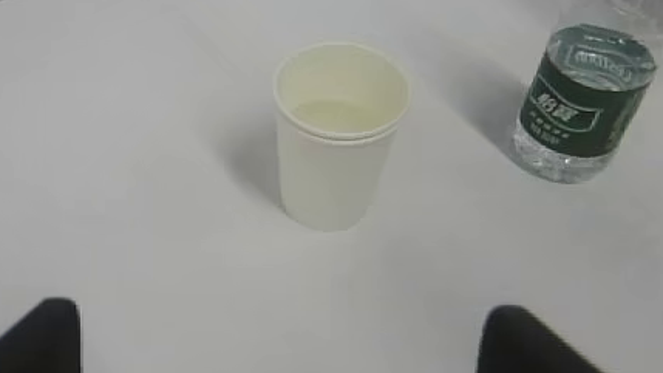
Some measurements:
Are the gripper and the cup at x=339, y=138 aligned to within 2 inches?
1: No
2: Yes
1
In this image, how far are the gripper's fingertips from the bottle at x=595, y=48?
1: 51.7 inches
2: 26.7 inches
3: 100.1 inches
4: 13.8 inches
4
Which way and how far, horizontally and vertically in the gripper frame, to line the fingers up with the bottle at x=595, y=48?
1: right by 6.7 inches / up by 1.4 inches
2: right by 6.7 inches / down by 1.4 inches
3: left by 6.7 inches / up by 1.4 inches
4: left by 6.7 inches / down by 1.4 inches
2
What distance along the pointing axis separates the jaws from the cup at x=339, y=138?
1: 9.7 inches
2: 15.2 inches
1
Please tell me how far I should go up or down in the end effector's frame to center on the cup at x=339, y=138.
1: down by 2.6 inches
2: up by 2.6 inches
1
